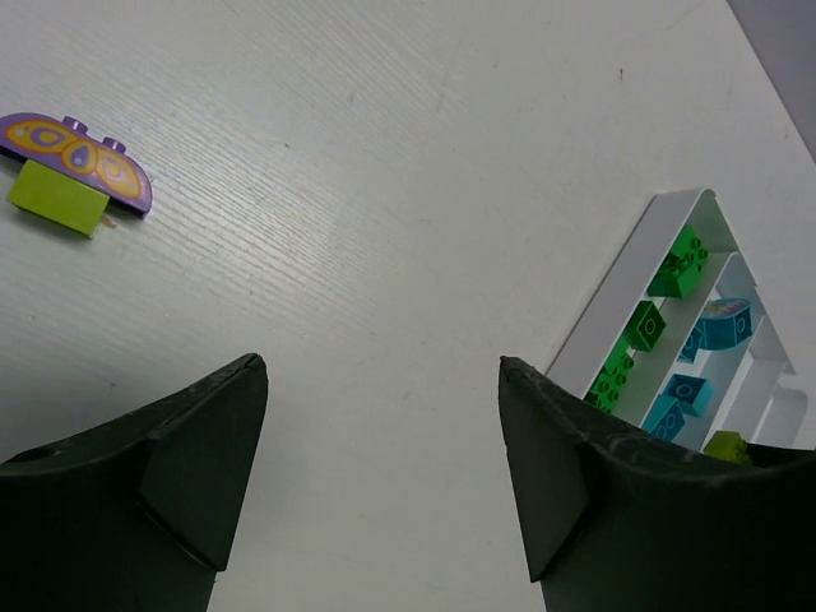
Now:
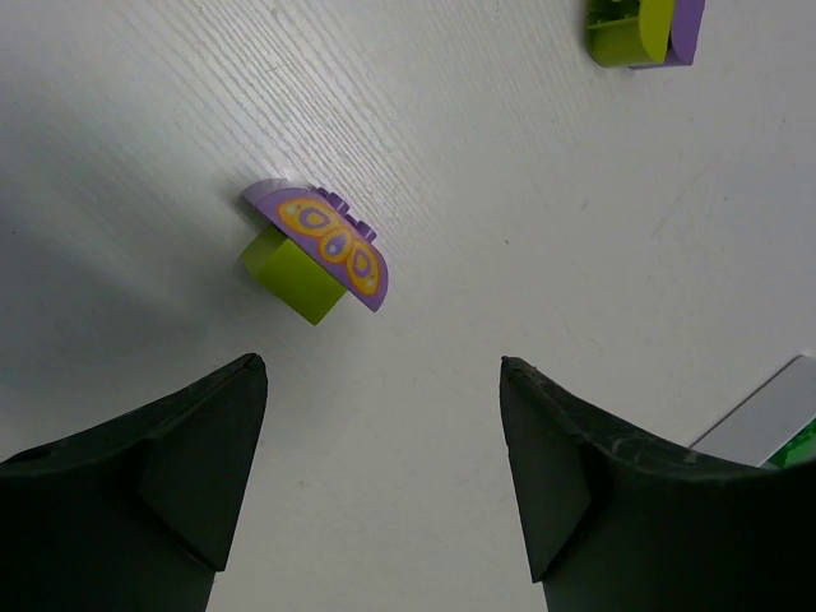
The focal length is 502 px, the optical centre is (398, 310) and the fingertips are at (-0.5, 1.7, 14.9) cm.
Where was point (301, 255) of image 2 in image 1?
[48, 171]
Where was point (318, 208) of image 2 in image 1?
[47, 126]
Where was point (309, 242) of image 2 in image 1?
[52, 159]
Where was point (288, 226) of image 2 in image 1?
[22, 147]
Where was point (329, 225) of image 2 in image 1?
[65, 140]
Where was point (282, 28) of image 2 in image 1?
out of view
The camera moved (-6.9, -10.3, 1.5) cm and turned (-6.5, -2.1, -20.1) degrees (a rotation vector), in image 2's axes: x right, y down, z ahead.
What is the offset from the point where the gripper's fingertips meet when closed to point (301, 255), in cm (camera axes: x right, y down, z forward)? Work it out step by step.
Match in image 1: (48, 171)
Lens distortion: small
With the camera's turn undone = (48, 171) rotated by (6.5, 2.1, 20.1) degrees = (137, -2)
Disparity in y = -2 − 255 = -257 px
Pixels from centre = -2 − 310 = -312 px
Depth = (focal length × move down − pixels from centre × move ahead) ÷ disparity = (502 × (-10.3) − (-312) × 1.5) ÷ (-257) = (-5170.6 − (-468)) ÷ (-257) = -4702.6 ÷ (-257) = 18.3 cm
Right of the camera = (x − centre x) × depth ÷ focal length = (301 − 398) × 18.3 ÷ 502 = -3.5 cm
Down from the camera = (y − centre y) × depth ÷ focal length = (255 − 310) × 18.3 ÷ 502 = -2.0 cm
Offset = (right, down, depth) − fingertips = (-3.5, -2.0, 18.3) − (-0.5, 1.7, 14.9) = (-3.0, -3.7, 3.4) cm
Would closing now pinch that exact spot? no
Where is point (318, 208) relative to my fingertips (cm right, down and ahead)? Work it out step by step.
Match in image 1: (47, 126)
Lens distortion: small
With the camera's turn undone = (47, 126) rotated by (6.5, 2.1, 20.1) degrees = (150, -49)
Disparity in y = -49 − 208 = -257 px
Pixels from centre = -49 − 310 = -359 px
Depth = (focal length × move down − pixels from centre × move ahead) ÷ disparity = (502 × (-10.3) − (-359) × 1.5) ÷ (-257) = (-5170.6 − (-538.5)) ÷ (-257) = -4632.1 ÷ (-257) = 18.0 cm
Right of the camera = (x − centre x) × depth ÷ focal length = (318 − 398) × 18.0 ÷ 502 = -2.9 cm
Down from the camera = (y − centre y) × depth ÷ focal length = (208 − 310) × 18.0 ÷ 502 = -3.7 cm
Offset = (right, down, depth) − fingertips = (-2.9, -3.7, 18.0) − (-0.5, 1.7, 14.9) = (-2.4, -5.4, 3.1) cm
Would closing now pinch that exact spot? no
